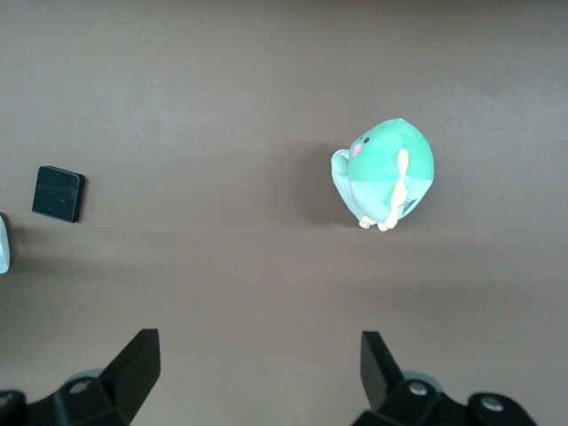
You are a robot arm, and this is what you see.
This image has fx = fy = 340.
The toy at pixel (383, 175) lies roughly 28.4 cm from the fingertips.
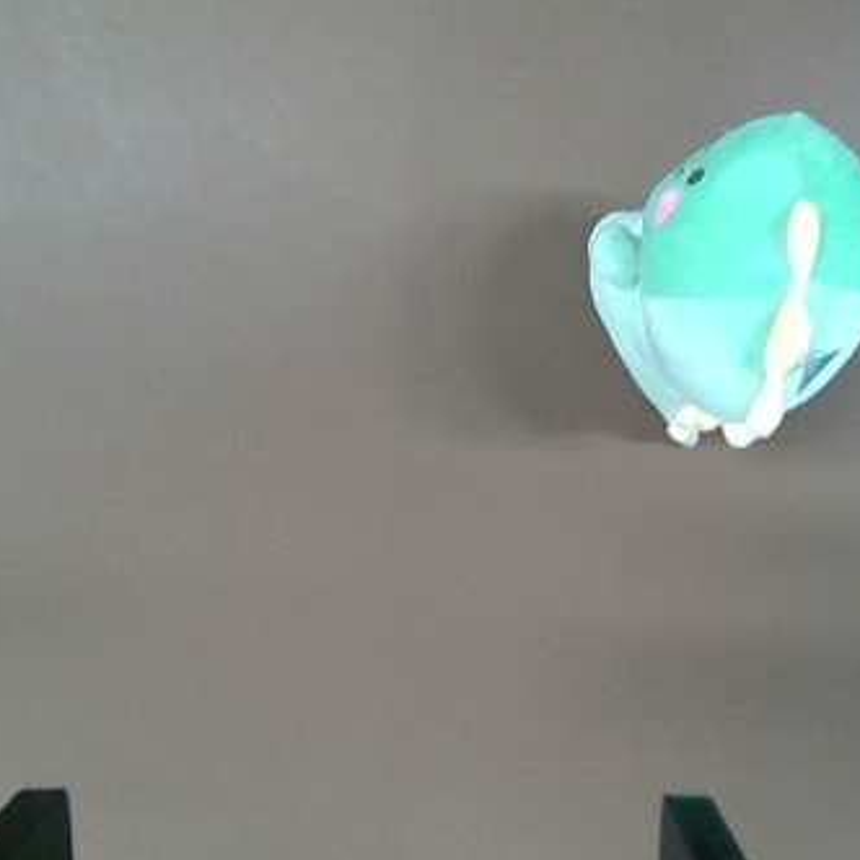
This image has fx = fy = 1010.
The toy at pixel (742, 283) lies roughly 29.5 cm from the fingertips.
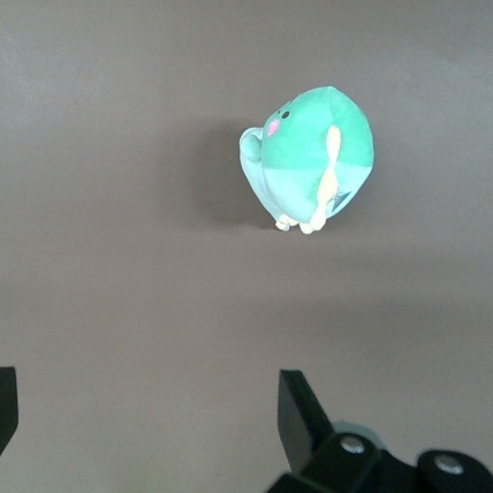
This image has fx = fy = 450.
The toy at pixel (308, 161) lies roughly 28.4 cm from the fingertips.
